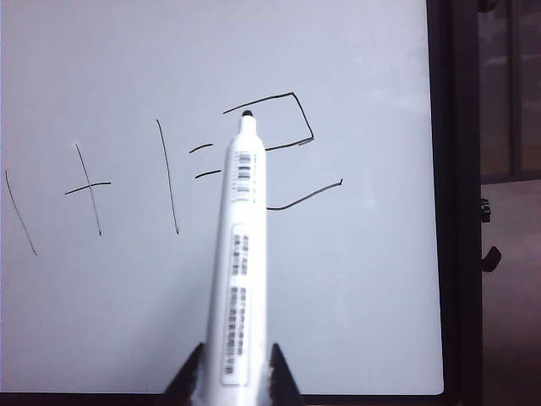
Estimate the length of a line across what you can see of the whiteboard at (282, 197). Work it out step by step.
True size ≈ 47.2 cm
Opposite edges: (15, 197), (433, 197)
Size in pixels = 433 − 15 = 418 px
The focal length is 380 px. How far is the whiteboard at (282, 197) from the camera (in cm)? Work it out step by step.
Depth = focal length × true size ÷ size in pixels = 380 × 47.2 ÷ 418 = 42.9 cm
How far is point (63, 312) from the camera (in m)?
0.507
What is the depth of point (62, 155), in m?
0.432
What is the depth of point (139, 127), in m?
0.406
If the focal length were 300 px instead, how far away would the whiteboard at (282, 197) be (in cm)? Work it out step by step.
Depth = focal length × true size ÷ size in pixels = 300 × 47.2 ÷ 418 = 33.9 cm
